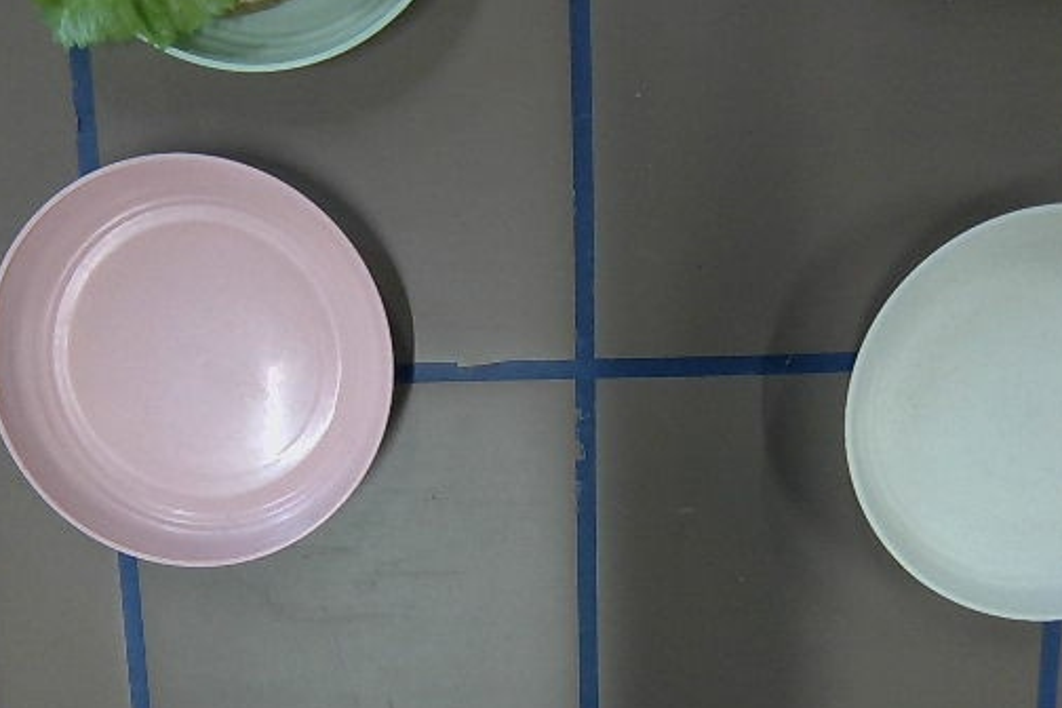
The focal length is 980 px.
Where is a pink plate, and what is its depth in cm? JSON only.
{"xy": [190, 361], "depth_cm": 49.3}
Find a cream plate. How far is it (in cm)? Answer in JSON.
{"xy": [1027, 409], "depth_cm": 47.8}
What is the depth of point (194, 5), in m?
0.438
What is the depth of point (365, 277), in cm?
47.1
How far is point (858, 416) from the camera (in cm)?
47.4
